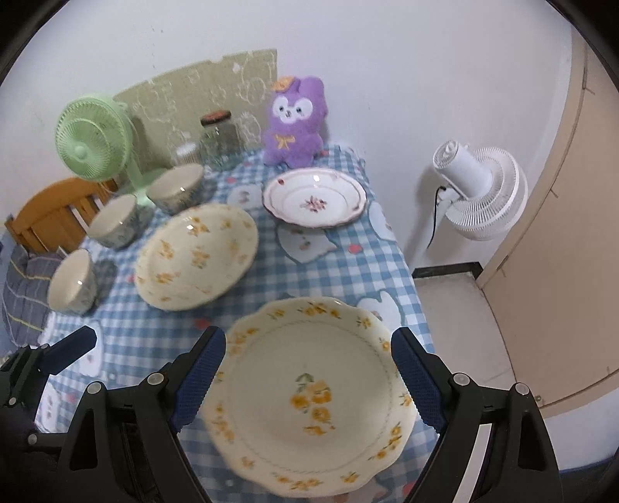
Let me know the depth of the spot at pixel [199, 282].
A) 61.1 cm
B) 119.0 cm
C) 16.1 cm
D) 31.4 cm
D
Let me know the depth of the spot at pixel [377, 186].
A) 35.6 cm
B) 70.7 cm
B
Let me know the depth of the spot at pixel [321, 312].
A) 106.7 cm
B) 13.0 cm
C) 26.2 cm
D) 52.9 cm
C
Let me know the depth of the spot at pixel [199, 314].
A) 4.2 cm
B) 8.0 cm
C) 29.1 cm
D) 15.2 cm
C
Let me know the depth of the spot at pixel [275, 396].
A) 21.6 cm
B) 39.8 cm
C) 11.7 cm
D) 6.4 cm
A
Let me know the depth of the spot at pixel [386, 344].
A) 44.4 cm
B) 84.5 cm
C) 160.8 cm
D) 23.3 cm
D
